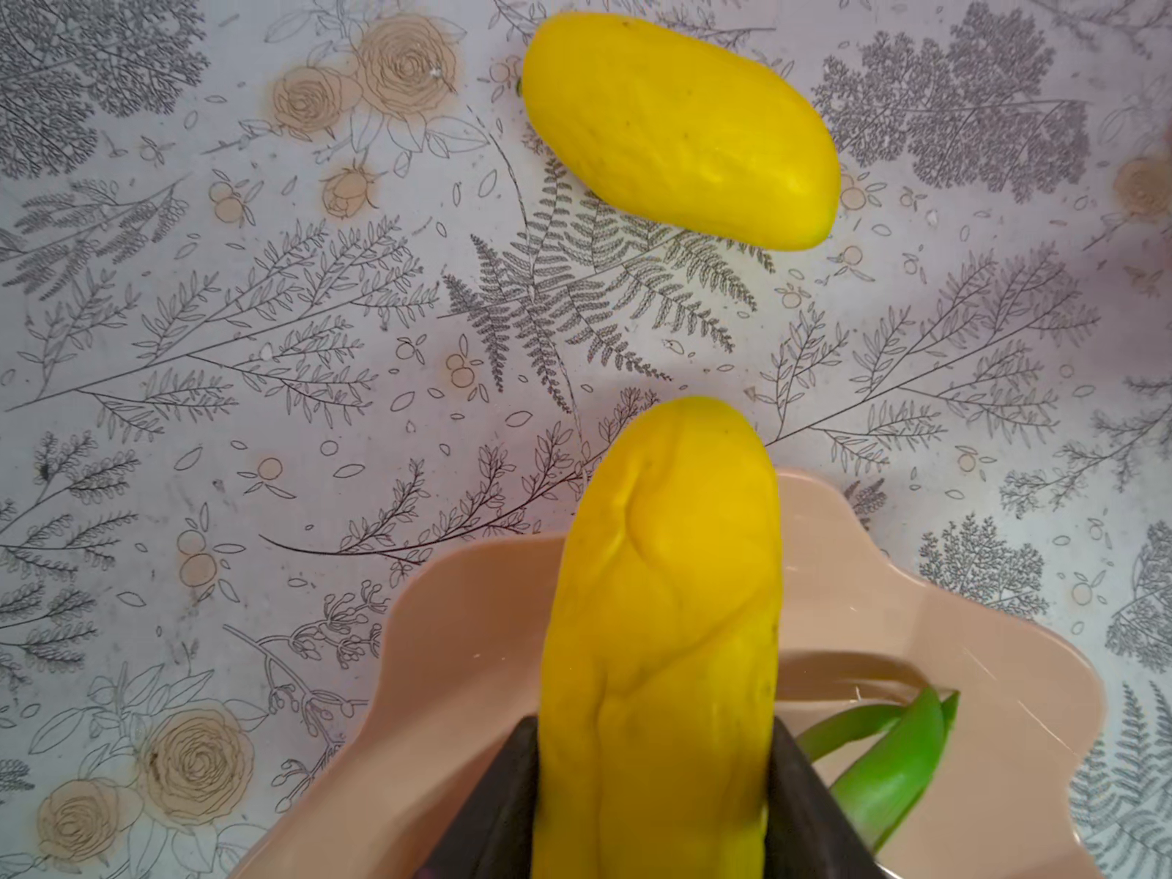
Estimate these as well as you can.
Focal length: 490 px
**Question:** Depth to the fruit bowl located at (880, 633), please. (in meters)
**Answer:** 0.153 meters

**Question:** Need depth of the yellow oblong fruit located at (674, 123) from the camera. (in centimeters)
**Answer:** 15.8 centimeters

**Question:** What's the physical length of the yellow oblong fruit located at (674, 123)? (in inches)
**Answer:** 4.6 inches

